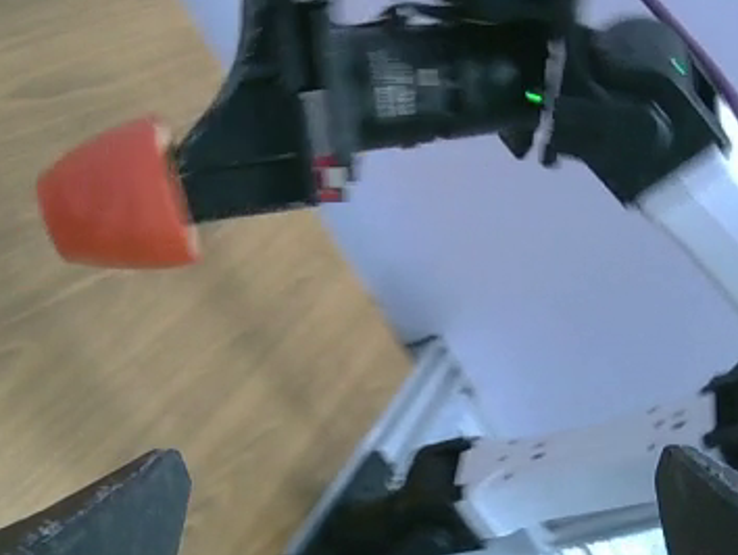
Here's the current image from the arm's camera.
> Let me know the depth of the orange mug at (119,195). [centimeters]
37.3 cm.
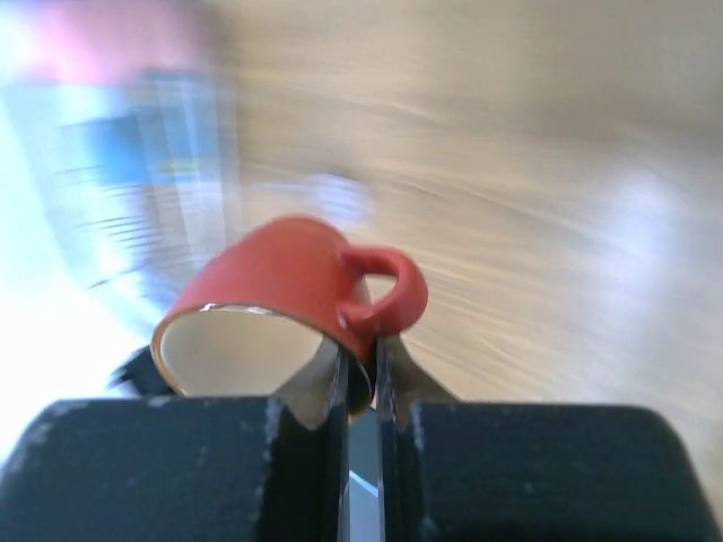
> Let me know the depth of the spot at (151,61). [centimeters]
39.9 cm.
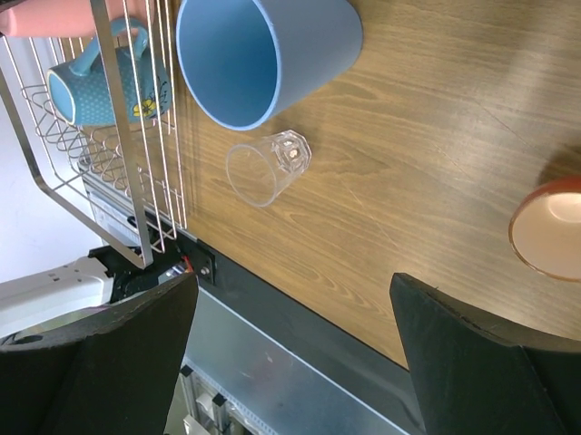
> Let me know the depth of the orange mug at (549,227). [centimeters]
26.2 cm.
